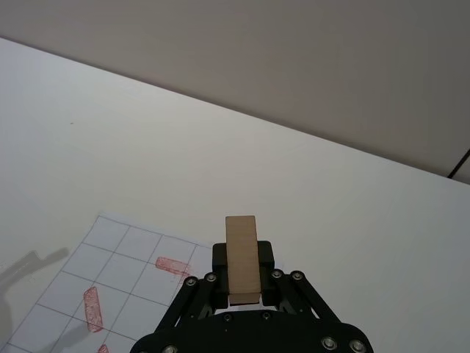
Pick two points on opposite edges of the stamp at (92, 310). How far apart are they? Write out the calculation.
Real span ≈ 4.0 cm
Opposite edges: (89, 288), (96, 331)
Span in the image = √((96 − 89)² + (331 − 288)²) = 44 px
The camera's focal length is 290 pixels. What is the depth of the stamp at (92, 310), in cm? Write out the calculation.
Distance from the camera = focal length × real span / span in the image = 290 × 4.0 / 44 = 26.4 cm
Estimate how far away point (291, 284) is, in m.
0.15
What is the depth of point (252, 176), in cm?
36.1
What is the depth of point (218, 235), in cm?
30.9
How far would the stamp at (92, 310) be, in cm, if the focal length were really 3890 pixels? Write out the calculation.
Distance from the camera = focal length × real span / span in the image = 3890 × 4.0 / 44 = 353.6 cm
